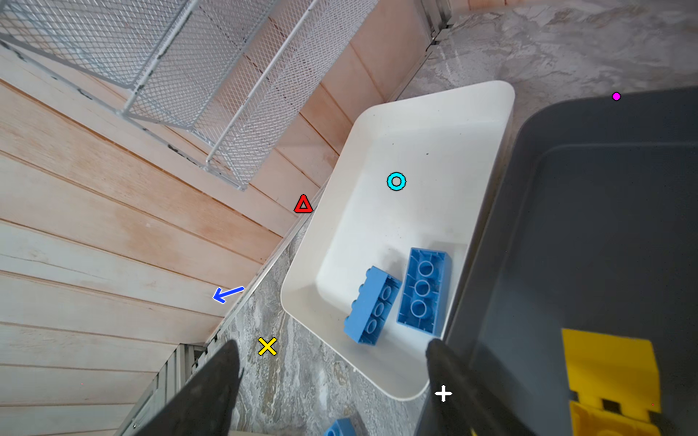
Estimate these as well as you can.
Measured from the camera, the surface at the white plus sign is 0.082 m away.
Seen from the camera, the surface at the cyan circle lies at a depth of 0.301 m.
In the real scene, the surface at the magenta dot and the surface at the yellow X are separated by 0.402 m, point to point.
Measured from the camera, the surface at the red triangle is 0.472 m away.
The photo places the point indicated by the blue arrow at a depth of 0.471 m.
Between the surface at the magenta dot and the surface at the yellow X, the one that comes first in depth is the surface at the magenta dot.
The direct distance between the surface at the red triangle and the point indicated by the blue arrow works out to 0.240 m.
